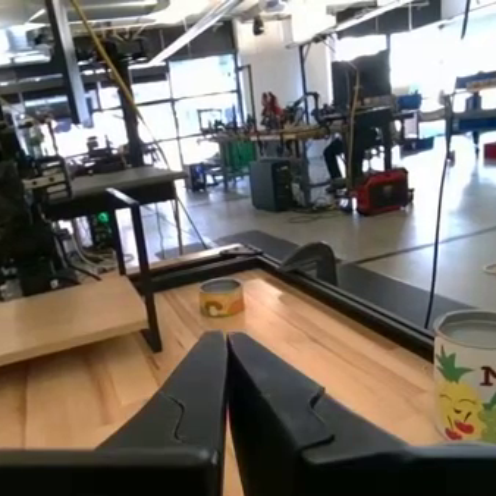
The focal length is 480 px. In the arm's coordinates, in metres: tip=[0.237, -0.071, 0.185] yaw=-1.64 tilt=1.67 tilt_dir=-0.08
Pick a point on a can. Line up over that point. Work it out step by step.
Can: pixel (486, 339)
Where the gripper would land: below the image
Gap right in the image ~ 0.197 m
Gap up in the image ~ 0.225 m
Image right, in the arm's axes = (cos(yaw), sin(yaw)) = (cos(-1.64), sin(-1.64)) = (-0.069, -0.998)
Image up, in the arm's axes = (-sin(yaw), cos(yaw)) = (0.998, -0.069)
Move = gap right * image right + gap up * image up = 0.197 * (-0.069, -0.998) + 0.225 * (0.998, -0.069) = (0.211, -0.212) m
Goal = tip + move = (0.237, -0.071) + (0.211, -0.212) = (0.448, -0.283) m
Distance to move = sqrt(0.211**2 + (-0.212)**2) = 0.299 m
Lined up before the move (within 0.02 m)? 0.299 >= 0.02, so no
